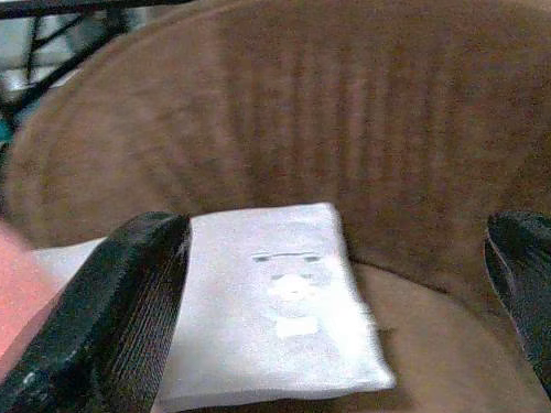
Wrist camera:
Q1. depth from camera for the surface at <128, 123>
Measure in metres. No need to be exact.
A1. 0.61 metres

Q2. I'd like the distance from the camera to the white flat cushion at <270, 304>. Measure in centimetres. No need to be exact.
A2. 44 centimetres

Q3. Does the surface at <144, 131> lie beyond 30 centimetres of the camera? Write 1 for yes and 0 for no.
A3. 1

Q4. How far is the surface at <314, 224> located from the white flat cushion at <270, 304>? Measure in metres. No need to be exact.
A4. 0.14 metres

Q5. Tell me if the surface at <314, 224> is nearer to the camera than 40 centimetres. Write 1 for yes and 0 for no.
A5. 0

